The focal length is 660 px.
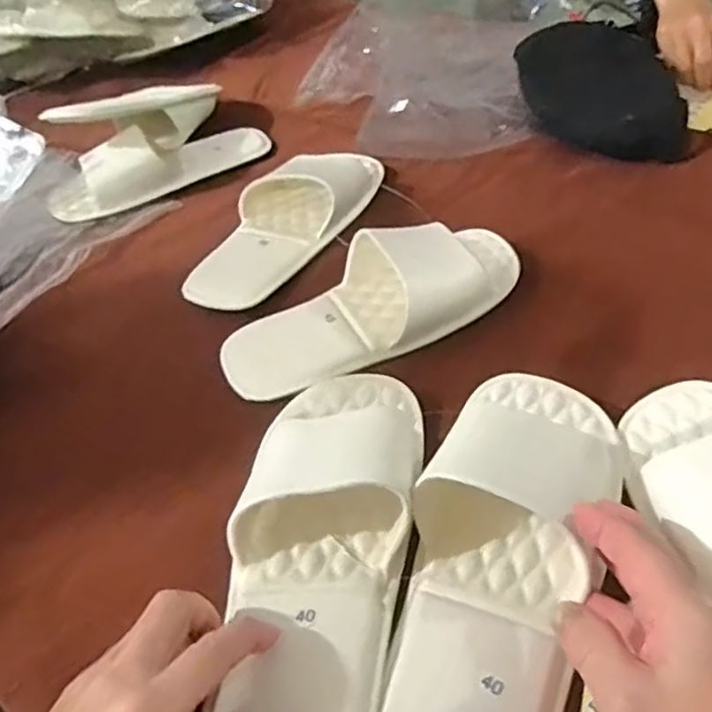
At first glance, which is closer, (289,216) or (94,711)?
(94,711)

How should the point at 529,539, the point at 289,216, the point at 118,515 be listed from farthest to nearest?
the point at 289,216 → the point at 118,515 → the point at 529,539

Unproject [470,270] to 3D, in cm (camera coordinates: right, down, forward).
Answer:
(9.5, -7.0, 53.0)

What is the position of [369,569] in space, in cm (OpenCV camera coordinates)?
(0.9, 11.9, 36.6)

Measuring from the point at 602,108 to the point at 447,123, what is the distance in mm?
171

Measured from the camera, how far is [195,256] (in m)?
0.626

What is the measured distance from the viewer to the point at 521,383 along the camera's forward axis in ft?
1.439

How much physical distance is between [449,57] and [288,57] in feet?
0.856

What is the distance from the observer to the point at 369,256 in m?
0.546

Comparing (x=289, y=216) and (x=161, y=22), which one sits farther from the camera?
(x=161, y=22)

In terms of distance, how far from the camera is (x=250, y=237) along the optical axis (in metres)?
0.627

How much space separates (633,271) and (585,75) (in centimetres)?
28.4

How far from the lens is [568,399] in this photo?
0.425 meters

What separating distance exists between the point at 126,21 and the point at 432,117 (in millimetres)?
476

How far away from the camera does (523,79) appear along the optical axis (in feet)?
2.461

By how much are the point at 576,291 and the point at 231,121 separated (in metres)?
0.501

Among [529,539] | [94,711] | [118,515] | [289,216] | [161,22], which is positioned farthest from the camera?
[161,22]

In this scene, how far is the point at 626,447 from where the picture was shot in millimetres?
393

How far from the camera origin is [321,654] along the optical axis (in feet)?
1.098

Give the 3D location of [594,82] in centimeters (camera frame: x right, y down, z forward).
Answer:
(26.4, -30.0, 70.0)

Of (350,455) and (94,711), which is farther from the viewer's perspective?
(350,455)

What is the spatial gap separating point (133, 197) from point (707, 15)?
66.3cm

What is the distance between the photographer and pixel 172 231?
669 millimetres
